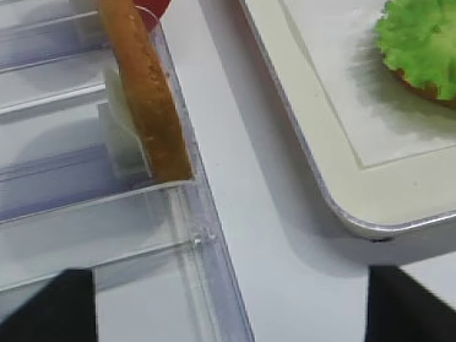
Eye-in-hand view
Q1. In which horizontal direction must the tray near x=401, y=164 be translated to be centred in the frame?
A1. left

Q2. Picture the gripper moving 0.12 m forward the way it points: would its fingertips end up short of the tray near x=401, y=164? True or false?
A2. true

